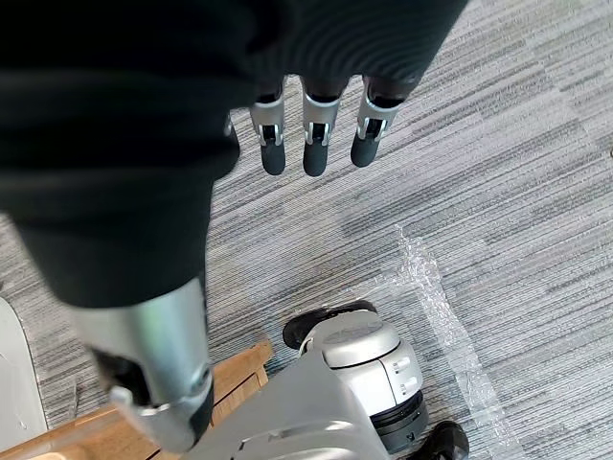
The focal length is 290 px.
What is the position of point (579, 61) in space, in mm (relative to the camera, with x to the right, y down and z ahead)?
(575, -367, 574)

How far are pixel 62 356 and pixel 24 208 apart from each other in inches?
31.49

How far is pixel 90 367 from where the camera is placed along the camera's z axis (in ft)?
2.110

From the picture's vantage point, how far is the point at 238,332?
0.608m

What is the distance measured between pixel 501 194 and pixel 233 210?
1.833 ft

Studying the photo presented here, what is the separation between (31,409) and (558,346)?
1122 mm

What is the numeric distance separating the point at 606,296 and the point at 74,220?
784 millimetres

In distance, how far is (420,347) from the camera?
0.561 meters

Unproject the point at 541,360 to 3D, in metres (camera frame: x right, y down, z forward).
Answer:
(0.453, 0.224, 0.535)

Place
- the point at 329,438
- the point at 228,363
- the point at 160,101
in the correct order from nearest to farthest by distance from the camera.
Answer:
the point at 160,101 < the point at 329,438 < the point at 228,363

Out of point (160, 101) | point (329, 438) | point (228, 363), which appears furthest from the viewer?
point (228, 363)

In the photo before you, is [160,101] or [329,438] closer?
[160,101]

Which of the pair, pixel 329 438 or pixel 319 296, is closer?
pixel 329 438

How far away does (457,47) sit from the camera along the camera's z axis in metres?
0.629

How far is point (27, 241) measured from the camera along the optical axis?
0.077 metres

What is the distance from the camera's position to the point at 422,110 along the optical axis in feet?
2.044

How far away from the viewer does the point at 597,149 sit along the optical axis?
0.550 metres

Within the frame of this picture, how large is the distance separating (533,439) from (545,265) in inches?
12.67

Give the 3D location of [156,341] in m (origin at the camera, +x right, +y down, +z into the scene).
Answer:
(-0.045, 0.032, 0.092)

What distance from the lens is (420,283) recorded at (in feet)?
1.882

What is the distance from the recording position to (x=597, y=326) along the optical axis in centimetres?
52.5

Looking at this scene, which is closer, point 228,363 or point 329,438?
point 329,438

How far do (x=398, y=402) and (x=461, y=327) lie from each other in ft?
1.240
